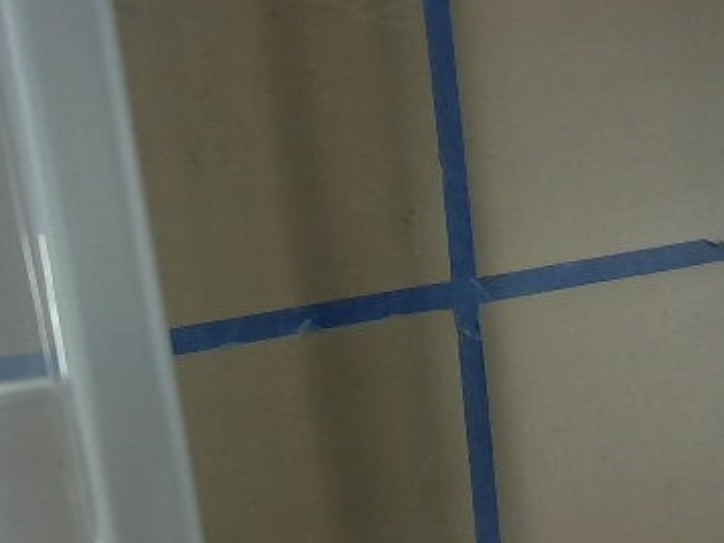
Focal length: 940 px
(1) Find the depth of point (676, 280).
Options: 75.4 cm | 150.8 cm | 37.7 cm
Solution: 37.7 cm
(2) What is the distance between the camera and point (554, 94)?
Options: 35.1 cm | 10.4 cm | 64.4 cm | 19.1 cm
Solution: 35.1 cm
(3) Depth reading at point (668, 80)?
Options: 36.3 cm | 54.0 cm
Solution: 36.3 cm
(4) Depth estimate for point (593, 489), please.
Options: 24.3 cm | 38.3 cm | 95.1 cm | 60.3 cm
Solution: 38.3 cm
